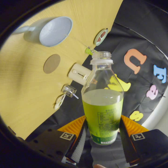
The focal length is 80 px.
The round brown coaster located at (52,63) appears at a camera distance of 37.9 cm.
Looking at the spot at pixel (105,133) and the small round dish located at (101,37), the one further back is the small round dish located at (101,37).
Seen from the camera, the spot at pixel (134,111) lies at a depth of 80.4 cm.
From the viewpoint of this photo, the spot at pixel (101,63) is 9.7 cm away.
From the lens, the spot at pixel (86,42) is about 54.5 cm away.
